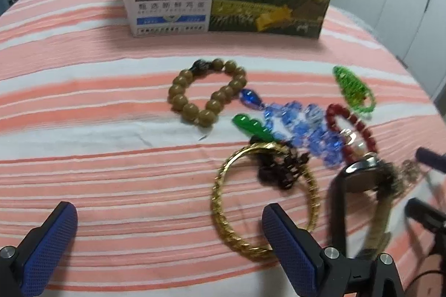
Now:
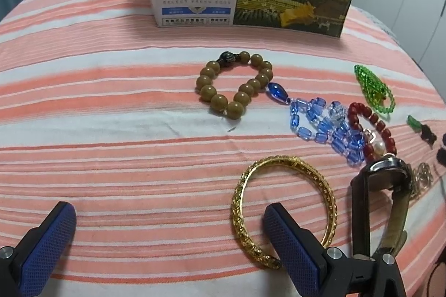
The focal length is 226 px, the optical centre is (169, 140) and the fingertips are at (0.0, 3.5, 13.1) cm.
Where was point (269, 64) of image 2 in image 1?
[242, 70]
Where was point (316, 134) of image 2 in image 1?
[291, 139]
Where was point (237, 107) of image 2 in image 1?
[209, 115]
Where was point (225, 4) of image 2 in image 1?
[200, 11]
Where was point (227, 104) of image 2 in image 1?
[198, 113]
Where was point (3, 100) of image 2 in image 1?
out of view
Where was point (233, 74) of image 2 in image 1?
[206, 82]
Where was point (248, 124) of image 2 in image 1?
[220, 132]
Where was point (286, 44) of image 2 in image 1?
[262, 49]
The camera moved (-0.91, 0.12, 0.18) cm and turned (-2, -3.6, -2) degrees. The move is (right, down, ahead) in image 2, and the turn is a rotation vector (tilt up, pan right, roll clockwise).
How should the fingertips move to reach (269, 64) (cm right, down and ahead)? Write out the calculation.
In image 1: (242, 70)
Lens distortion: too large to triangulate
Depth by eye ≈ 17.1 cm
Right of the camera ≈ 8.5 cm
Down from the camera ≈ -6.5 cm
From the fingertips = (right, down, depth) − fingertips = (8.5, -6.5, 17.1) − (0.0, 3.5, 13.1) = (8.5, -10.0, 4.0) cm
If I closed now, would that point be between the fingertips? no
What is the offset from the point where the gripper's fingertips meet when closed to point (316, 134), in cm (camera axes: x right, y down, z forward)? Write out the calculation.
In image 1: (291, 139)
Lens distortion: too large to triangulate
Depth by eye ≈ 13.6 cm
Right of the camera ≈ 10.5 cm
Down from the camera ≈ -0.4 cm
From the fingertips = (right, down, depth) − fingertips = (10.5, -0.4, 13.6) − (0.0, 3.5, 13.1) = (10.5, -3.9, 0.5) cm
If I closed now, would that point be between the fingertips? no
